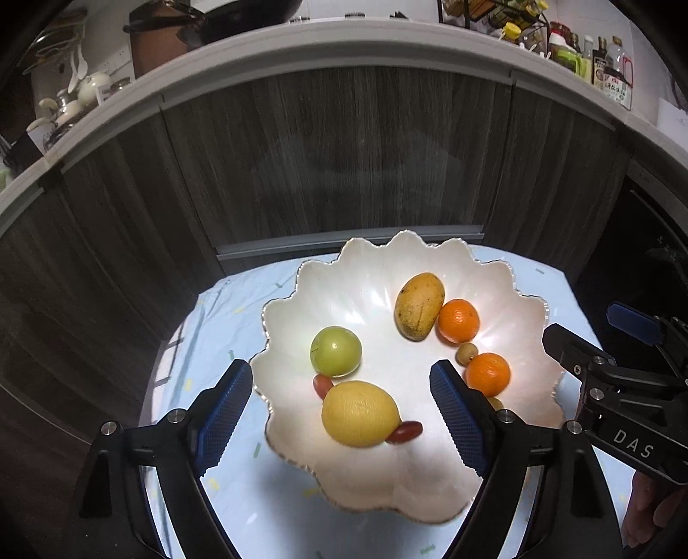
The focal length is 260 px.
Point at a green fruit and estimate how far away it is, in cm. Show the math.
Position in the image: (335, 348)
Endpoints: (310, 351), (361, 351)
Span in pixels = 361 - 310 = 51 px
Real span ≈ 4.6 cm
Distance = focal length × real span / span in pixels = 260 × 4.6 / 51 = 23.5 cm
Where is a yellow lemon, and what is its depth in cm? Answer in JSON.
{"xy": [359, 416], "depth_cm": 17.9}
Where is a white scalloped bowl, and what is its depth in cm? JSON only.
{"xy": [421, 478], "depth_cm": 17.4}
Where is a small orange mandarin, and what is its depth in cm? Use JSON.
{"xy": [457, 321], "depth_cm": 24.5}
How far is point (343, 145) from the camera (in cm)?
37.7
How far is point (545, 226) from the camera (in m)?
0.488
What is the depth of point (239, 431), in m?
0.217
